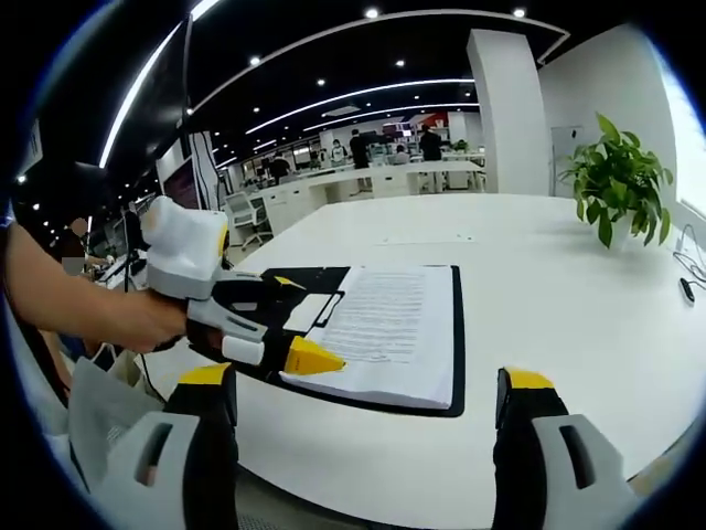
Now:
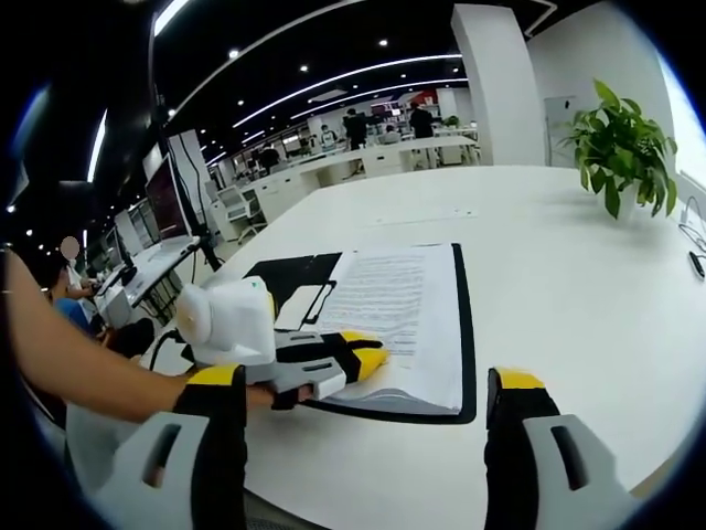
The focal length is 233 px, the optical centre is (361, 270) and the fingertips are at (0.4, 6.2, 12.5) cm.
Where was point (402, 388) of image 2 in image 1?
[399, 385]
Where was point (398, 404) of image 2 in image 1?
[395, 398]
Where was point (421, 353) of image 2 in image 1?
[418, 356]
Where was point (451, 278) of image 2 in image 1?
[448, 295]
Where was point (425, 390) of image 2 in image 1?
[419, 388]
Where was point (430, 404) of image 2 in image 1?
[423, 399]
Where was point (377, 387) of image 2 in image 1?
[376, 383]
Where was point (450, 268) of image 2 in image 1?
[448, 287]
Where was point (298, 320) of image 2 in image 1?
[308, 323]
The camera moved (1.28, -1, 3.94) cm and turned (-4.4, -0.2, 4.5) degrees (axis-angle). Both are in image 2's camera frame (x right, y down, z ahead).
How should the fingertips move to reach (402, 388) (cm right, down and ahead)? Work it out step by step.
In image 1: (399, 385)
Lens distortion: small
Corrected for the turn = (399, 385) rotated by (4.4, 0.2, -4.5) degrees = (406, 360)
Disparity in y = 360 − 388 = -28 px
Pixels from centre = 360 − 270 = 90 px
Depth = (focal length × move down − pixels from centre × move ahead) / disparity = (233 × (-1) − 90 × 3.94) / (-28) = (-233 − 354.6) / (-28) = -587.6 / (-28) = 21.0 cm
Right of the camera ≈ 4.1 cm
Down from the camera ≈ 11.8 cm
Offset = (right, down, depth) − fingertips = (4.1, 11.8, 21.0) − (0.4, 6.2, 12.5) = (3.7, 5.6, 8.5) cm
Between the fingers? no
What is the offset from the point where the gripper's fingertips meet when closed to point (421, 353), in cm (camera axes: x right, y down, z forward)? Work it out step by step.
In image 1: (418, 356)
Lens distortion: small
Corrected for the turn = (418, 356) rotated by (4.4, 0.2, -4.5) degrees = (423, 332)
Disparity in y = 332 − 353 = -21 px
Pixels from centre = 332 − 270 = 62 px
Depth = (focal length × move down − pixels from centre × move ahead) / disparity = (233 × (-1) − 62 × 3.94) / (-21) = (-233 − 244.28) / (-21) = -477.28 / (-21) = 22.7 cm
Right of the camera ≈ 6.3 cm
Down from the camera ≈ 8.7 cm
Offset = (right, down, depth) − fingertips = (6.3, 8.7, 22.7) − (0.4, 6.2, 12.5) = (5.9, 2.5, 10.2) cm
Between the fingers? no
